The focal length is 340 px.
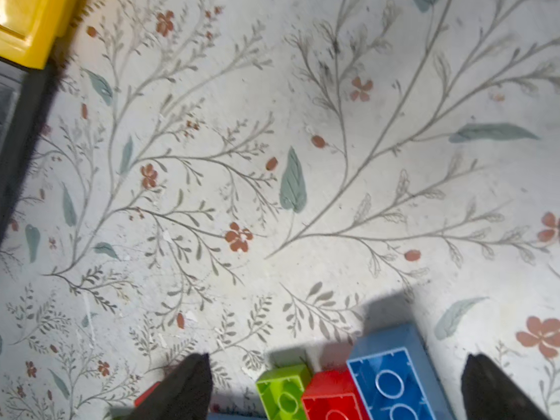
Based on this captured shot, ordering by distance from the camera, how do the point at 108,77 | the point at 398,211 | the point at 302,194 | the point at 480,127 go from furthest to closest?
the point at 108,77, the point at 302,194, the point at 398,211, the point at 480,127

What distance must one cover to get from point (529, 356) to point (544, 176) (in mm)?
78

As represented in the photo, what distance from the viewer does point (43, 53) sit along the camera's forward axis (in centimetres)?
22.5

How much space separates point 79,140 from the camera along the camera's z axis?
0.271 metres

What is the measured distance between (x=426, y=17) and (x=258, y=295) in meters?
0.169

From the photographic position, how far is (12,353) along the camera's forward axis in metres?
0.381

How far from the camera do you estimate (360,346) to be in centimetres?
16.9

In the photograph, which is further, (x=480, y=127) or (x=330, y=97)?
(x=330, y=97)

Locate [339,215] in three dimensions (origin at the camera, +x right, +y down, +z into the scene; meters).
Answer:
(0.032, 0.002, 0.177)

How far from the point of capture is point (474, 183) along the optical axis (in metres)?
0.139

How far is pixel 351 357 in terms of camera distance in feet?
0.541

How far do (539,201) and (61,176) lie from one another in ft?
1.041

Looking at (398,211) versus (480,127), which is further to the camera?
(398,211)

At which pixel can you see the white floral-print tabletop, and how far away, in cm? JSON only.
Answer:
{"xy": [446, 120], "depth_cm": 13.9}

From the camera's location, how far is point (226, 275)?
22.6 centimetres

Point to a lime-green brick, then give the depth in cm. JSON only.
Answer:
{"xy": [290, 414], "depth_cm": 20.6}

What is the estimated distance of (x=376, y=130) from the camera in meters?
0.157

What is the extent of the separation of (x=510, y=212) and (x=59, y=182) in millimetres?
310

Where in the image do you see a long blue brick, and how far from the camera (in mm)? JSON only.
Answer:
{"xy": [400, 403], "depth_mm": 157}

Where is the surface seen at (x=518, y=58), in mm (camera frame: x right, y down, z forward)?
(98, -58, 120)
